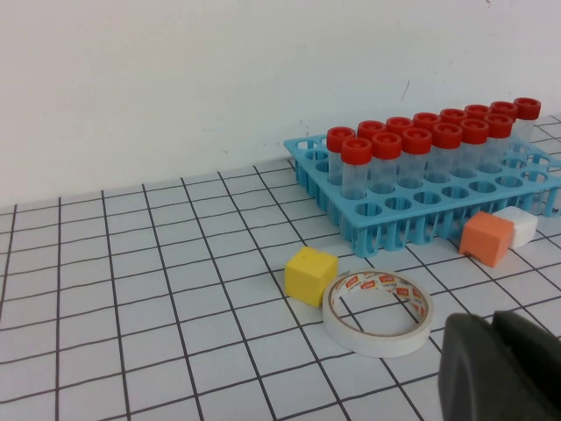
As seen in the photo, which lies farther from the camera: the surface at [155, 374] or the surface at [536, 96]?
That would be the surface at [536, 96].
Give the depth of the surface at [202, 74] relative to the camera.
That's 24.3 inches.
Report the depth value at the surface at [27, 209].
Roughly 24.0 inches from the viewpoint.
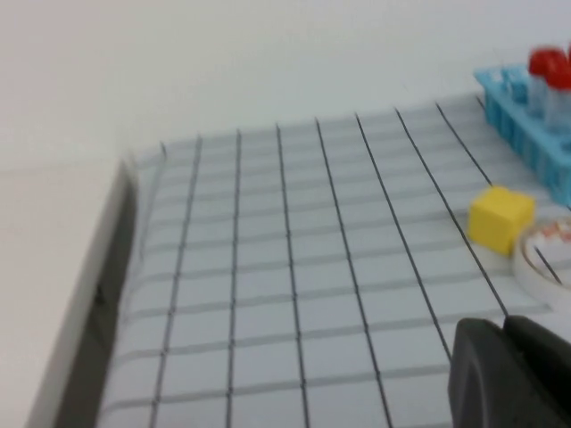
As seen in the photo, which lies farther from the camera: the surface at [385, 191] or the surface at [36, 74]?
That would be the surface at [36, 74].
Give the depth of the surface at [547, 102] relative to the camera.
That's 18.4 inches.
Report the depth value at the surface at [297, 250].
Roughly 18.1 inches from the viewpoint.
